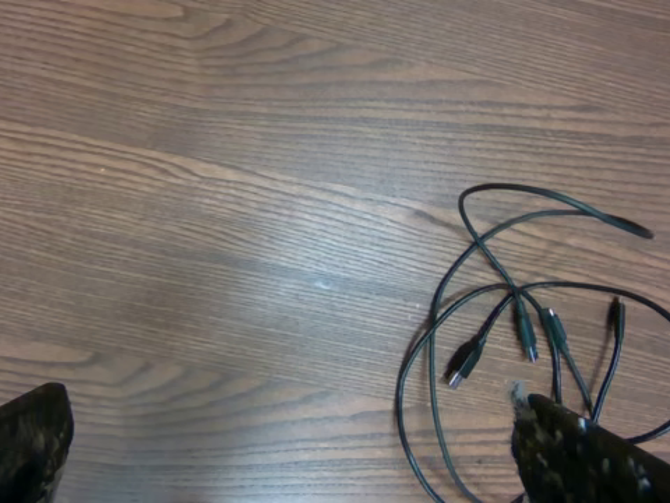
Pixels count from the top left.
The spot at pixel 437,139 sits 392 mm from the camera.
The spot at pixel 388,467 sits 365 mm from the camera.
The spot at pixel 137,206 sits 342 mm from the camera.
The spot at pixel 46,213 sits 330 mm from the camera.
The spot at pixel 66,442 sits 90 mm from the camera.
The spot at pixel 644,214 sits 423 mm from the camera.
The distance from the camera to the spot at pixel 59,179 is 333 mm.
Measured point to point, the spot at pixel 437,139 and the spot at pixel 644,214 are 201 mm apart.
